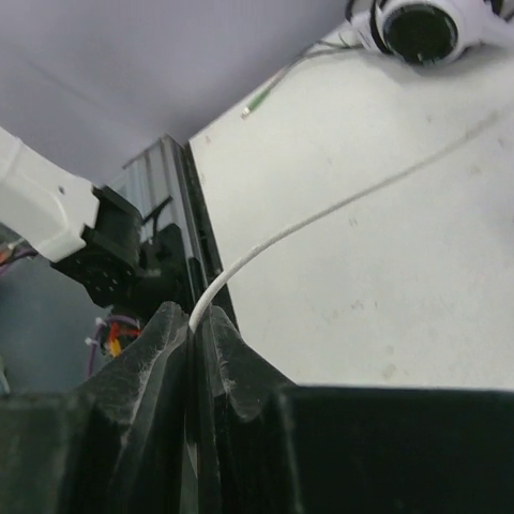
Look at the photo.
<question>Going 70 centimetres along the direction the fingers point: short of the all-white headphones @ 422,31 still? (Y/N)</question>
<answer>N</answer>
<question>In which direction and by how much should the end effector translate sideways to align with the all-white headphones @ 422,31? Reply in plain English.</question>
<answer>Measured sideways from the fingers, the position of the all-white headphones @ 422,31 is 200 millimetres right.</answer>
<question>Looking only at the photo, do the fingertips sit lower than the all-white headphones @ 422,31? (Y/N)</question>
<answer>Y.</answer>
